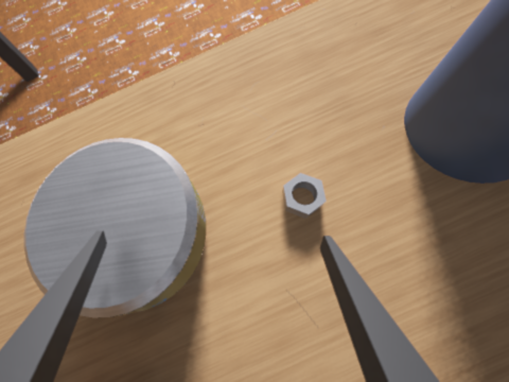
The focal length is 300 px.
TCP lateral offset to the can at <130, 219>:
left 0.037 m
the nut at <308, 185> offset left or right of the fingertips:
right 0.049 m
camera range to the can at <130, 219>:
0.136 m
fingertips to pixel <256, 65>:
0.126 m
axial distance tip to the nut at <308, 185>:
0.044 m
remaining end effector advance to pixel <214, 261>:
0.020 m
